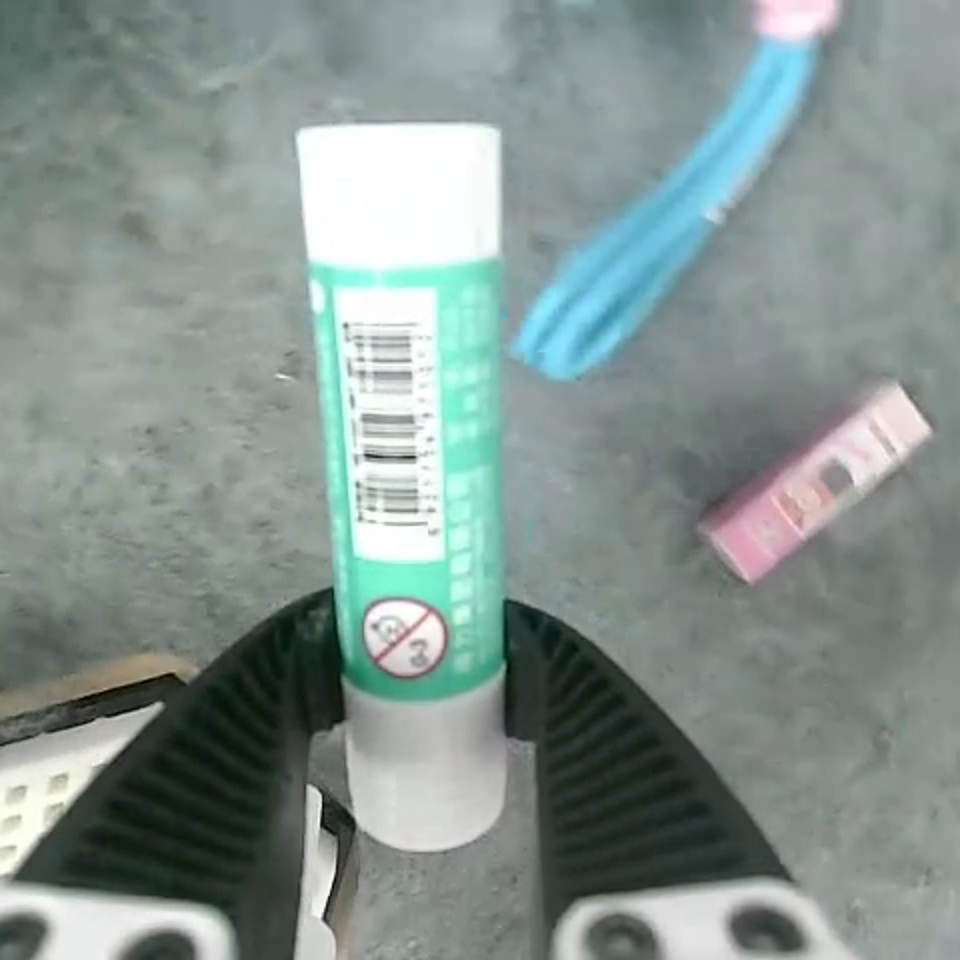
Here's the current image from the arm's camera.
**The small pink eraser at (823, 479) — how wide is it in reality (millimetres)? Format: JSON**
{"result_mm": 19}

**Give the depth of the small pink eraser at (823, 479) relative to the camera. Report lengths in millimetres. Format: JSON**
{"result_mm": 226}

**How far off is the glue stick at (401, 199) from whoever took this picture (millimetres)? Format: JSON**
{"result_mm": 86}

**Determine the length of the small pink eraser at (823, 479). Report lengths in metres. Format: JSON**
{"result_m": 0.060}

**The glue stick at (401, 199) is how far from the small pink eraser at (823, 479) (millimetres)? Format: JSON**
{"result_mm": 170}

